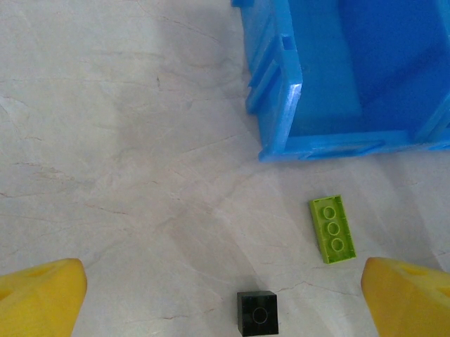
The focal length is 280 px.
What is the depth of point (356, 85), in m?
0.33
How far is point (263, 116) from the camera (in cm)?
27.8
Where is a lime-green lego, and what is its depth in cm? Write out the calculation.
Position in the image: (333, 233)
Endpoints: (324, 198), (340, 261)
Apparent size = sqrt((340 - 324)**2 + (261 - 198)**2) = 65 px
Real size ~ 6.4 cm
Depth = focal length * real size / apparent size = 280 * 6.4 / 65 = 27.6 cm
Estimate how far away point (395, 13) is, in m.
0.27
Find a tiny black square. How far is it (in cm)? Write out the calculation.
Position in the image: (256, 305)
Endpoints: (238, 314), (277, 312)
Apparent size = sqrt((277 - 238)**2 + (314 - 312)**2) = 39 px
Real size ~ 3.4 cm
Depth = focal length * real size / apparent size = 280 * 3.4 / 39 = 24.4 cm
